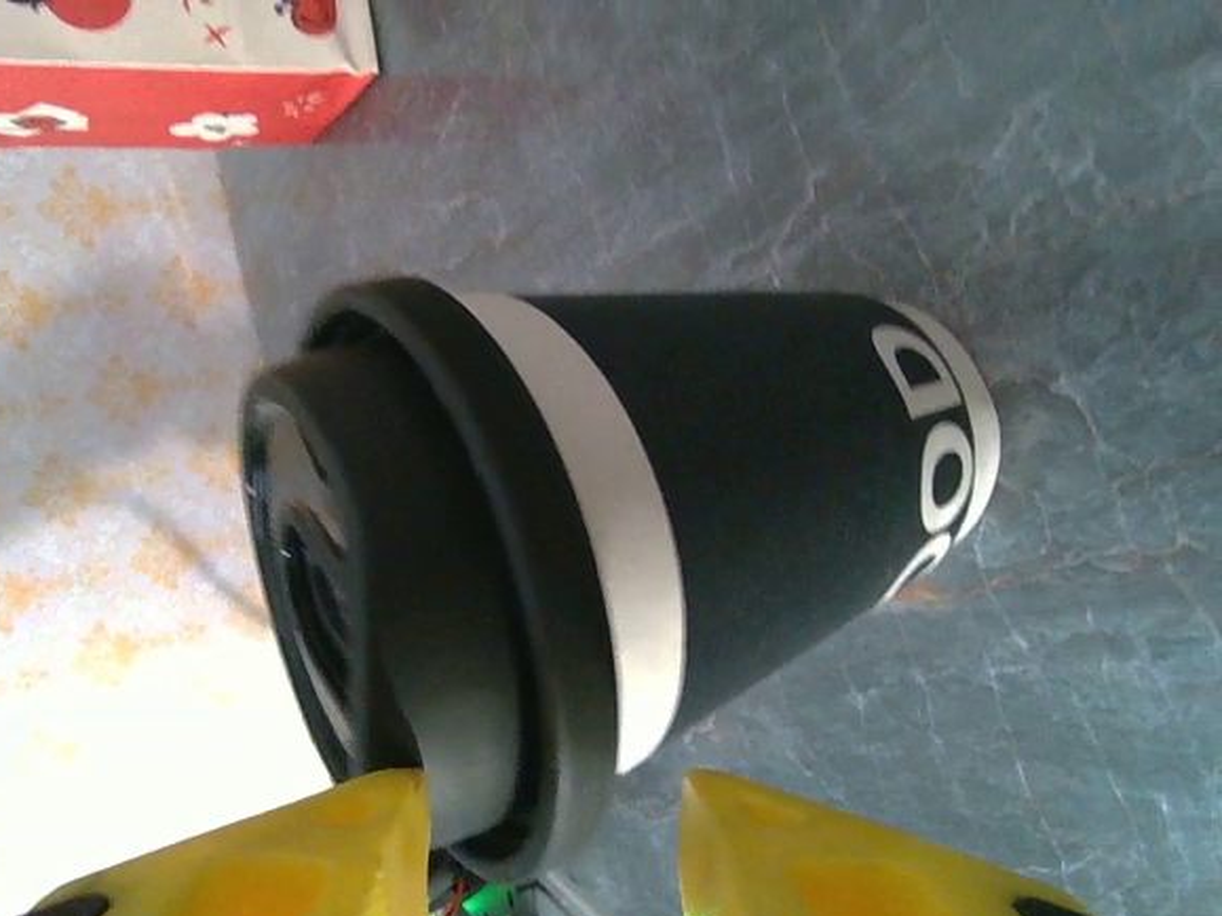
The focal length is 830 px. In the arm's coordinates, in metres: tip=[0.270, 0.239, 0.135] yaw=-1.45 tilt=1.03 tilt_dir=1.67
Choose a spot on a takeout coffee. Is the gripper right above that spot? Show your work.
Takeout coffee: at (716, 530)
Where the gripper would land: (1111, 551)
Offset right in the picture ≈ -0.014 m
Offset up in the picture ≈ 0.021 m
Picture right, in the arm's axes = (cos(yaw), sin(yaw)) = (cos(-1.45), sin(-1.45)) = (0.121, -0.993)
Picture up, in the arm's axes = (-sin(yaw), cos(yaw)) = (0.993, 0.121)
Move = offset right * picture right + offset up * picture up = -0.014 * (0.121, -0.993) + 0.021 * (0.993, 0.121) = (0.019, 0.016) m
New position = tip + move = (0.270, 0.239) + (0.019, 0.016) = (0.289, 0.255) m
Distance to move = sqrt(0.019^2 + 0.016^2) = 0.025 m
Lined up (within 0.02 m)? 0.025 >= 0.02, so no
